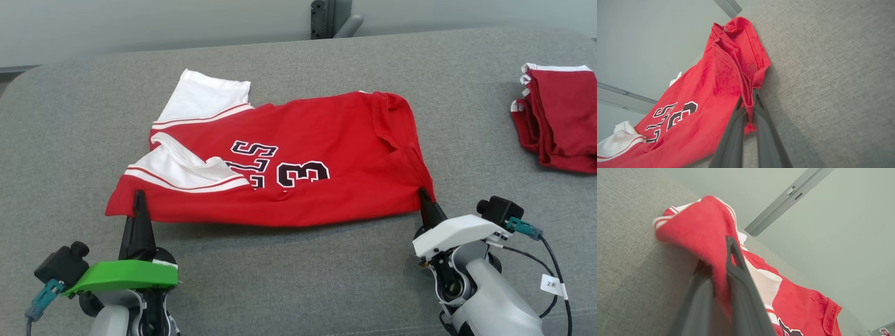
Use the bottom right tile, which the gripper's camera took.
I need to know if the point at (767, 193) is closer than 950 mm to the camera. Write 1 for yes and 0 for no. 1
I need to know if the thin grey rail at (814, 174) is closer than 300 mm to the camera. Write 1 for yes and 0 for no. 0
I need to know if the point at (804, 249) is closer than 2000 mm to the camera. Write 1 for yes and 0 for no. 1
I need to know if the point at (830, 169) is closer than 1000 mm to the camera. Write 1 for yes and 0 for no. 1
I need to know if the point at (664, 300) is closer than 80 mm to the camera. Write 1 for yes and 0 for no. 0
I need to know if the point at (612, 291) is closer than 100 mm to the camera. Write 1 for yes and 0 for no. 0
